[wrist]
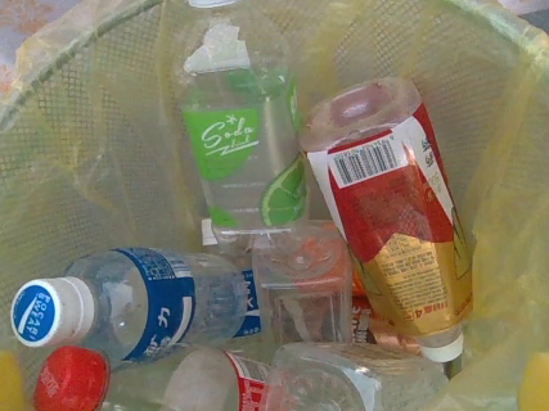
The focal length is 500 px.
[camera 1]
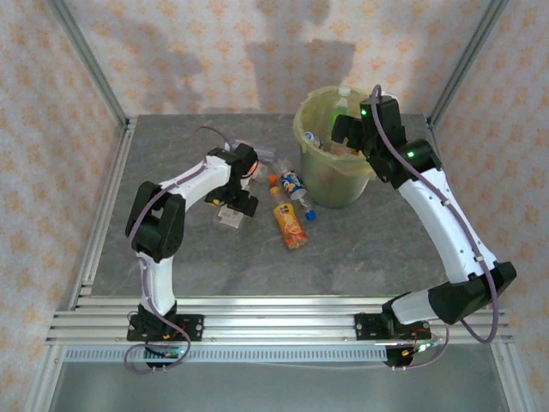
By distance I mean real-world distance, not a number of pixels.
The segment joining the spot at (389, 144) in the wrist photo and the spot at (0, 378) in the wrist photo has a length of 18.8cm.
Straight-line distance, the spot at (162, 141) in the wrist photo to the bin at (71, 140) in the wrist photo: 6.0cm.
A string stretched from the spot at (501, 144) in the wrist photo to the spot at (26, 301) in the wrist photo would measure 22.1cm.
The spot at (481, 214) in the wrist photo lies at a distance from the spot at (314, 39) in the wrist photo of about 12.6cm.
